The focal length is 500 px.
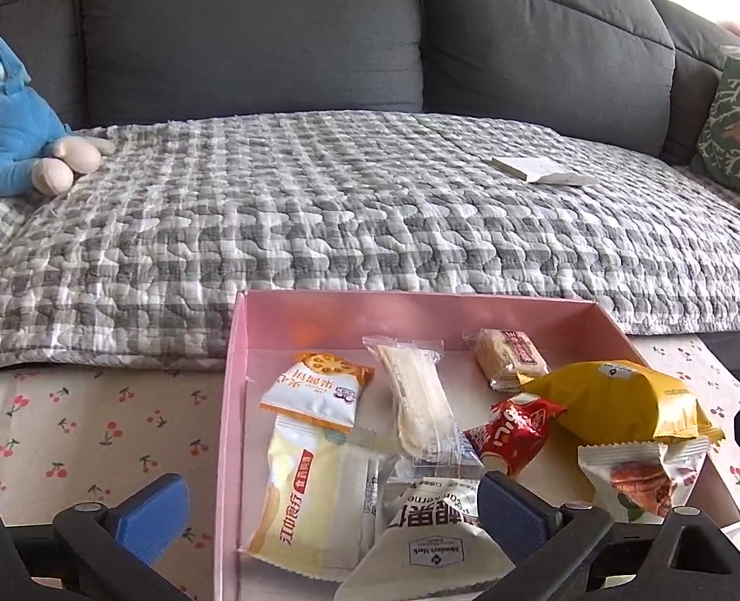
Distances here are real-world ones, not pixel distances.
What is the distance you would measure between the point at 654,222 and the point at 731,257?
4.70 inches

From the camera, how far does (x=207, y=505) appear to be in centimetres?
22.5

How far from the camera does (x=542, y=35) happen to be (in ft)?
2.571

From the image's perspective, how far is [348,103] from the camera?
2.462 ft

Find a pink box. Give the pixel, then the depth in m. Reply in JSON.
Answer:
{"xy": [227, 431], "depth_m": 0.205}

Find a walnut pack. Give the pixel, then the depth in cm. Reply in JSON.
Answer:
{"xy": [643, 485], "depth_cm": 18.5}

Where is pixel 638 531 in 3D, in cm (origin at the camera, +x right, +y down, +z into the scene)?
(5.6, 4.5, 8.3)

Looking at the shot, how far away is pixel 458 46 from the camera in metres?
0.786

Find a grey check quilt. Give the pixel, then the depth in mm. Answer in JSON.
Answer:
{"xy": [334, 220], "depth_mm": 372}

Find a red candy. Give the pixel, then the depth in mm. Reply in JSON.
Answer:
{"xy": [510, 431], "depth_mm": 231}

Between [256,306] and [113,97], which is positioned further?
[113,97]

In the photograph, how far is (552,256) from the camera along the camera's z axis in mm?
379

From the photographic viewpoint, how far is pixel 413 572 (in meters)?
0.160

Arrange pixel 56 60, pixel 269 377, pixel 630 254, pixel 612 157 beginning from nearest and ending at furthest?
pixel 269 377
pixel 630 254
pixel 56 60
pixel 612 157

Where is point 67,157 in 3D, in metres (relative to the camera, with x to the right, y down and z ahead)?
(-0.334, -0.172, 0.468)

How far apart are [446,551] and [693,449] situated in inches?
5.38

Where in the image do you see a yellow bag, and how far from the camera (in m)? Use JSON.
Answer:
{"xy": [626, 409], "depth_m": 0.219}

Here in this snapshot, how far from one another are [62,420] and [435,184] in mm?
352

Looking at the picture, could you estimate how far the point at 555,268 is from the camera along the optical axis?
374 millimetres

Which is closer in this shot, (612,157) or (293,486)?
(293,486)

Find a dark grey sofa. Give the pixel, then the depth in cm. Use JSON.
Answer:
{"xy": [254, 20], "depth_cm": 67.5}

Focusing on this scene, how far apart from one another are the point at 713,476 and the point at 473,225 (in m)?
0.251

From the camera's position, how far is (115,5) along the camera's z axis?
2.010ft
